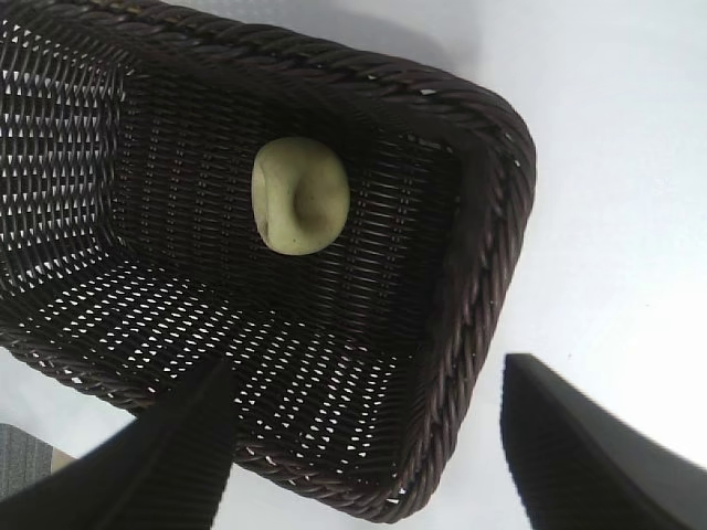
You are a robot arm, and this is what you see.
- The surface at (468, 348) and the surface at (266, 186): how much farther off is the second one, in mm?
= 66
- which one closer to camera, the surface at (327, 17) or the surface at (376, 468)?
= surface at (376, 468)
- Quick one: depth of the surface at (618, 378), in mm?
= 296
